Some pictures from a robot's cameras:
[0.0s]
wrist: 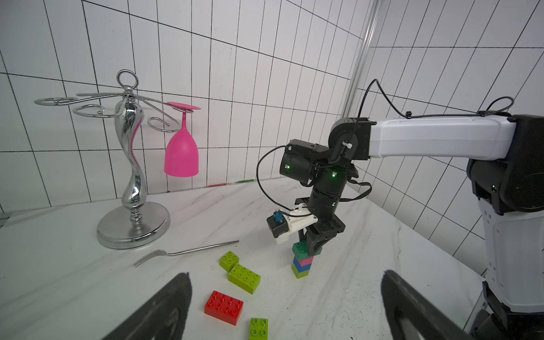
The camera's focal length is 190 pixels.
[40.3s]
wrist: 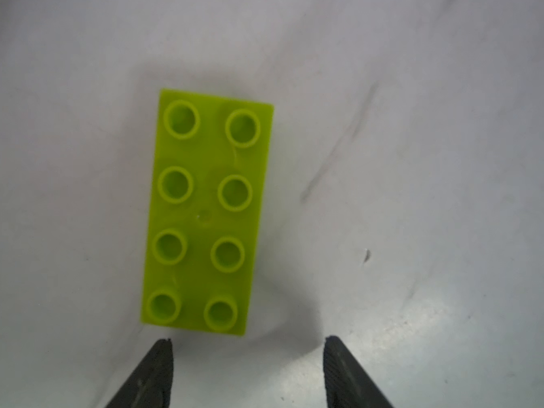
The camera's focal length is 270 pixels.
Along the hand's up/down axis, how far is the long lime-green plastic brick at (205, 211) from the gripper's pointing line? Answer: Up: 50 millimeters
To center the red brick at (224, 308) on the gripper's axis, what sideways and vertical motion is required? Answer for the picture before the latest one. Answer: Left: 104 millimeters, then down: 278 millimeters
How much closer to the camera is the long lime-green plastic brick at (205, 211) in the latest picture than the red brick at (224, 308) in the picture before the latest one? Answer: 272 millimeters
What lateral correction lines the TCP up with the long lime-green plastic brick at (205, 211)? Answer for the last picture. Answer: Left: 10 millimeters
